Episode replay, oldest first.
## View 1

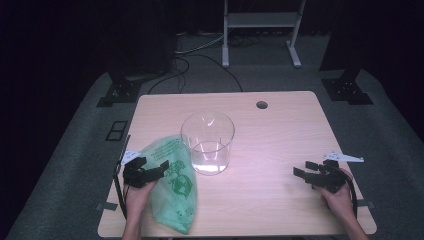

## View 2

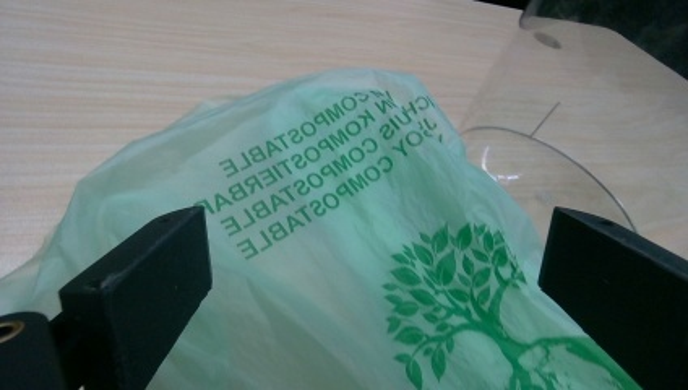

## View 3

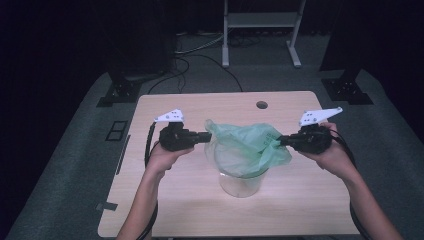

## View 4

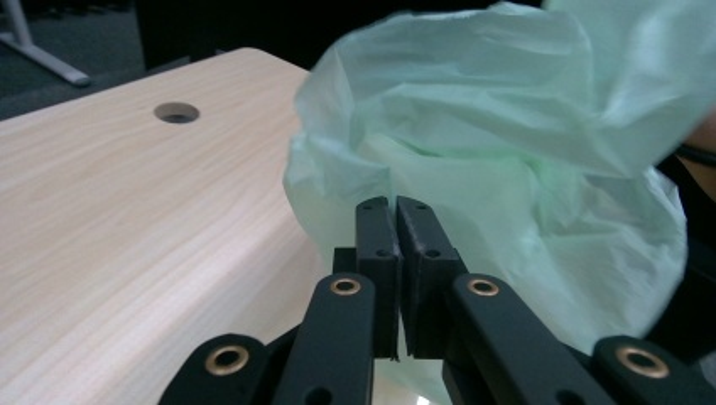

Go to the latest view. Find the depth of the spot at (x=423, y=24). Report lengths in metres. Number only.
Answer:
0.129
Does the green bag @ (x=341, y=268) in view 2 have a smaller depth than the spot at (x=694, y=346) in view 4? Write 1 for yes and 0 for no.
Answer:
1
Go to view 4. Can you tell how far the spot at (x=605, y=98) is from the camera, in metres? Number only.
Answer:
0.140
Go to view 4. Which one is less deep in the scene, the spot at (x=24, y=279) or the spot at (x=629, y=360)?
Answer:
spot at (x=629, y=360)
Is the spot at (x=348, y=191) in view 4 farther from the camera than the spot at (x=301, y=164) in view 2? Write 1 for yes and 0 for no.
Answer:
0
